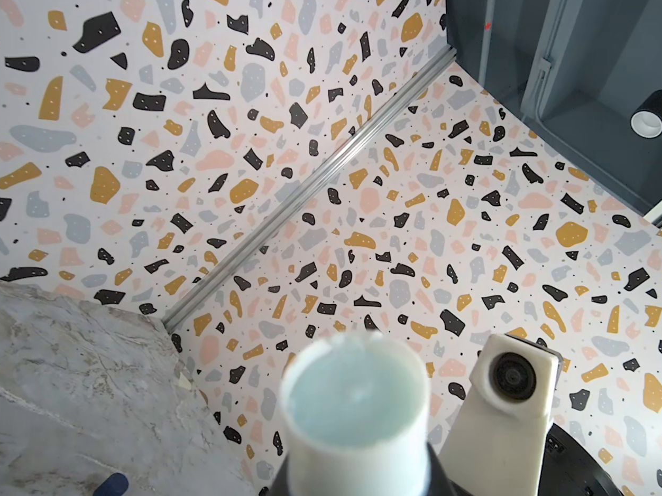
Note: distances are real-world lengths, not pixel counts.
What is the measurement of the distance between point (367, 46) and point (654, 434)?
34.63 inches

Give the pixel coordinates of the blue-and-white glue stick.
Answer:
(355,424)

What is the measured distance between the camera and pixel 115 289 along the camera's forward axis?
0.739 m

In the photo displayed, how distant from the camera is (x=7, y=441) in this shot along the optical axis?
0.399 metres

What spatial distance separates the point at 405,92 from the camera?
2.922ft

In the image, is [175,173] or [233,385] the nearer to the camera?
[175,173]

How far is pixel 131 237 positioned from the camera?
0.688m

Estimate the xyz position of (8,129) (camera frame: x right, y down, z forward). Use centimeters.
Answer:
(-39.0, -13.5, 48.5)

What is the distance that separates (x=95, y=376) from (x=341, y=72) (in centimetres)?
66.3

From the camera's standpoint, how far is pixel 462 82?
2.940 ft

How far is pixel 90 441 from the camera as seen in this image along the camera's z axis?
47.3cm

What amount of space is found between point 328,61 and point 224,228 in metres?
0.395

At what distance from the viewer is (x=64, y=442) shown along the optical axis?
0.445m

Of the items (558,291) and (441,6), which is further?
(441,6)

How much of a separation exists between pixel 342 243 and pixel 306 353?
0.787 meters

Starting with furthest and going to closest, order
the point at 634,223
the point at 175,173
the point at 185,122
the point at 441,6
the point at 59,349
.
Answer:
the point at 441,6, the point at 634,223, the point at 175,173, the point at 185,122, the point at 59,349

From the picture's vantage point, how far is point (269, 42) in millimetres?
617

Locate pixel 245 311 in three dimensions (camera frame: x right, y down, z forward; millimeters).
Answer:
(-195, 143, 854)
